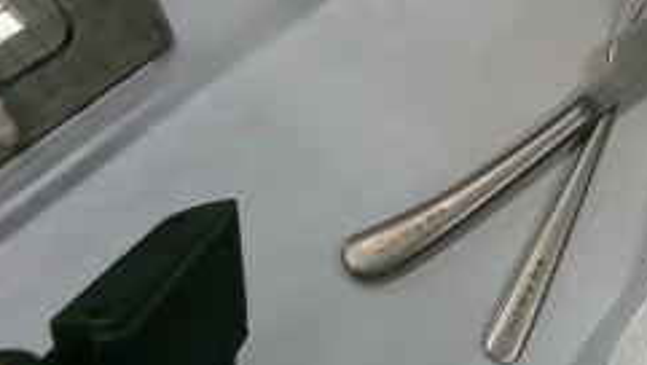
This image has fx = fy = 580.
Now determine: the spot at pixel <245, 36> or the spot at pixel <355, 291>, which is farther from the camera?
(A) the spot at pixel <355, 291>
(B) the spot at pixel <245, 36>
(B)
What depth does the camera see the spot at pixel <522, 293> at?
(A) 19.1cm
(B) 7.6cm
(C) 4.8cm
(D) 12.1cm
(A)
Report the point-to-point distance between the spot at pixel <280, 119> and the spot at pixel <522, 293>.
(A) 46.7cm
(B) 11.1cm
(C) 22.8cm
(B)
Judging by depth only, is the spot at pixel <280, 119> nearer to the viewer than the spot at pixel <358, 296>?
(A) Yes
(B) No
(B)
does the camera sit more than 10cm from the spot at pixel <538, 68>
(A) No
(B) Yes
(B)
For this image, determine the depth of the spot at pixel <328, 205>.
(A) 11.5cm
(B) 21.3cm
(B)
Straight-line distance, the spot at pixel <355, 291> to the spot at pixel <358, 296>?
0.2cm.
